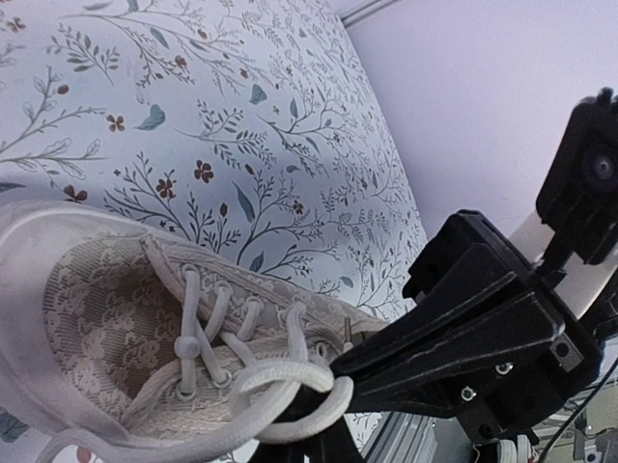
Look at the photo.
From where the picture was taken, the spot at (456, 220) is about 13.6 centimeters away.
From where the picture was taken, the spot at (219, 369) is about 11.4 centimeters away.
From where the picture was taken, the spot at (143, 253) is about 11.3 centimeters away.
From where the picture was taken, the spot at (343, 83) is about 51.5 centimeters away.
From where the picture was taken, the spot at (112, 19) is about 17.0 centimeters away.
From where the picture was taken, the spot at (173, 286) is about 11.4 centimeters away.
